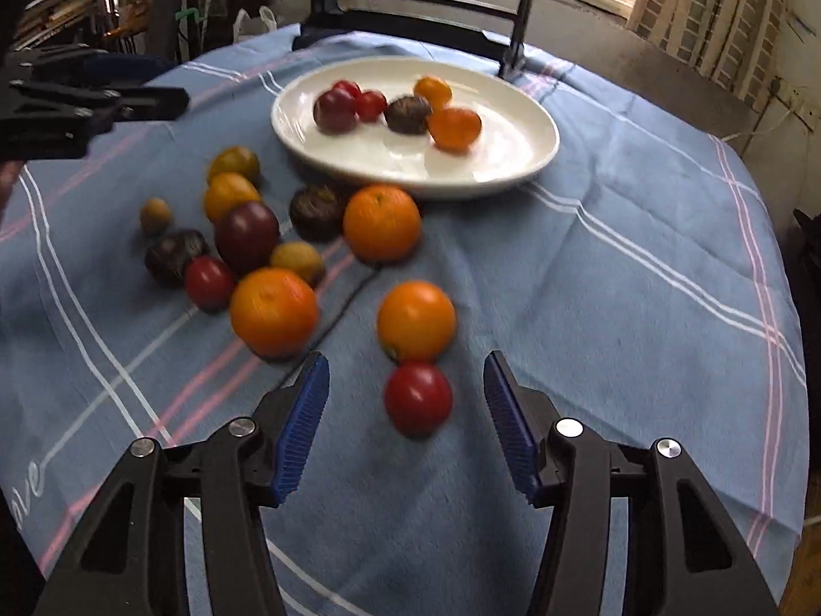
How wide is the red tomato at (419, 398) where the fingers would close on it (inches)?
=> The estimated width of the red tomato at (419, 398) is 1.1 in.
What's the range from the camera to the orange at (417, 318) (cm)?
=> In this image, the depth of the orange at (417, 318) is roughly 15.6 cm.
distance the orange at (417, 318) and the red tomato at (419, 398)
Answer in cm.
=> Measured in 3D, the distance from the orange at (417, 318) to the red tomato at (419, 398) is 3.6 cm.
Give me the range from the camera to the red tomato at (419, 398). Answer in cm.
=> In this image, the depth of the red tomato at (419, 398) is roughly 13.7 cm.
